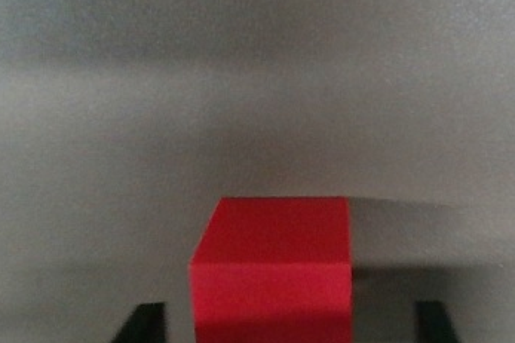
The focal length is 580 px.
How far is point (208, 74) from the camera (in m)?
0.144
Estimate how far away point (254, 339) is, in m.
0.128
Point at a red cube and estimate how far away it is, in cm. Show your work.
Position in the image: (270, 268)
Endpoints: (192, 296), (351, 296)
Size in pixels = 351 - 192 = 159 px
Physical size ≈ 3.5 cm
Distance from the camera = focal length · physical size / size in pixels = 580 · 3.5 / 159 = 12.8 cm
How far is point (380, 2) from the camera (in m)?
0.139
